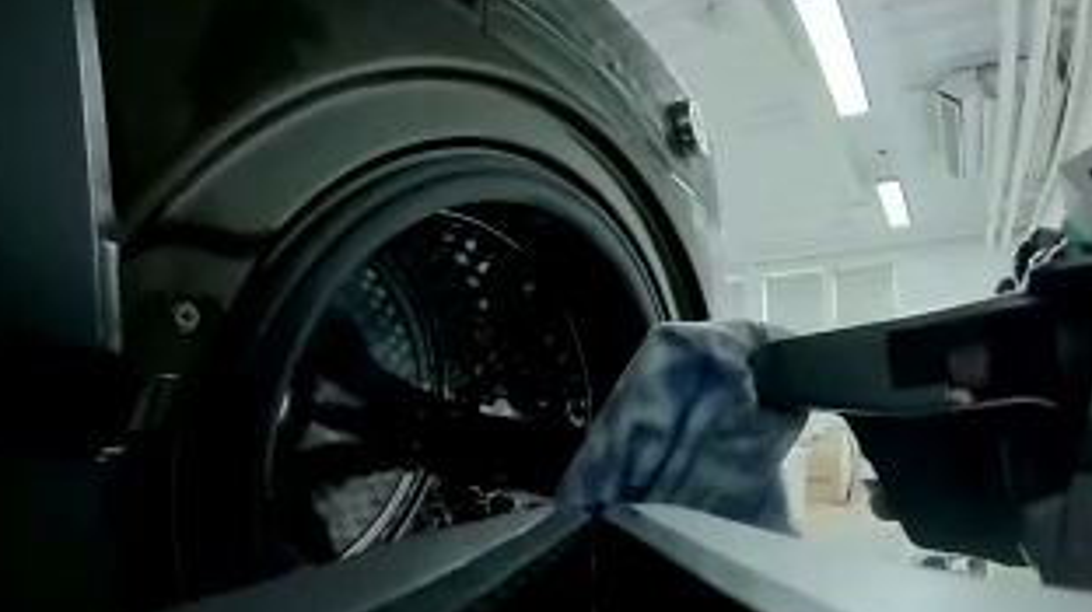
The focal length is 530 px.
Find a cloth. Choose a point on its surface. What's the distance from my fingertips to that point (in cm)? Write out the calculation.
Where the fingertips would meet: pixel (616, 498), depth ≈ 11.0 cm
Cloth: pixel (687, 421), depth ≈ 19.6 cm
Ahead = object depth − fingertip depth = 19.6 − 11.0 = 8.6 cm
Right of the fingertips ≈ 3.3 cm
Down from the fingertips ≈ 1.1 cm
Total distance = √(ahead² + right² + down²) = √(8.6² + 3.3² + 1.1²) = 9.3 cm
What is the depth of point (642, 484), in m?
0.20
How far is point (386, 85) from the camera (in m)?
0.24
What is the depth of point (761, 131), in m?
3.73
